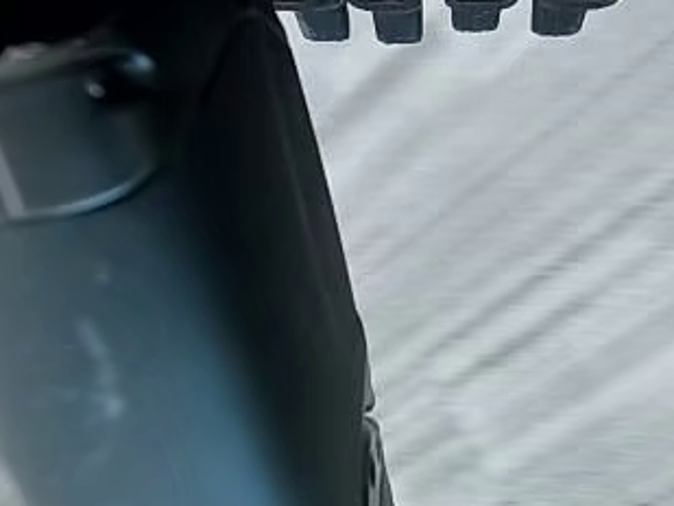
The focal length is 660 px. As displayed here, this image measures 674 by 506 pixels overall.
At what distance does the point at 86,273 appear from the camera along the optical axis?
0.054 meters

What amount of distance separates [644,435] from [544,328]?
125 mm

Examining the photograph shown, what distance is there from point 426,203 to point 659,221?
230mm

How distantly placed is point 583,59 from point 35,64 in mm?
603

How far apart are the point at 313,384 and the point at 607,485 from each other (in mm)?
612

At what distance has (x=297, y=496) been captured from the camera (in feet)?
0.227

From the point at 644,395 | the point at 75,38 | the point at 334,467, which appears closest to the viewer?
the point at 75,38

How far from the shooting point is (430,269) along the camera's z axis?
0.675 m

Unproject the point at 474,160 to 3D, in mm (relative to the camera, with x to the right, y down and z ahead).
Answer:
(134, -93, 640)

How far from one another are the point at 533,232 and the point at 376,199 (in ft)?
0.575

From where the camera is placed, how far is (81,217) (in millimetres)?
51

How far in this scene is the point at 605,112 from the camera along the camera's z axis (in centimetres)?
56.5

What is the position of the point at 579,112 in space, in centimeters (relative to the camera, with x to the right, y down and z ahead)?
(22.1, -13.0, 57.9)

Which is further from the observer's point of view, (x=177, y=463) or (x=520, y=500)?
(x=520, y=500)

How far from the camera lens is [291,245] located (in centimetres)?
6.4

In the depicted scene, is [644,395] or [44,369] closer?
[44,369]

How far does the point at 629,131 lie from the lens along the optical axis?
555 millimetres

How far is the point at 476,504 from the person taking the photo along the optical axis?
2.189ft

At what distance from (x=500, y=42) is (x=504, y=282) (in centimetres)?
23.5

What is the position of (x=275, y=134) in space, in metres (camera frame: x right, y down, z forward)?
(-0.006, -0.011, 0.063)

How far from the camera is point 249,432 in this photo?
0.210 feet

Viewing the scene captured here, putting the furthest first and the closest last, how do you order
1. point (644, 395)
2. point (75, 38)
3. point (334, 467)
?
point (644, 395), point (334, 467), point (75, 38)

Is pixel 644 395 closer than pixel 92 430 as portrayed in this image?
No
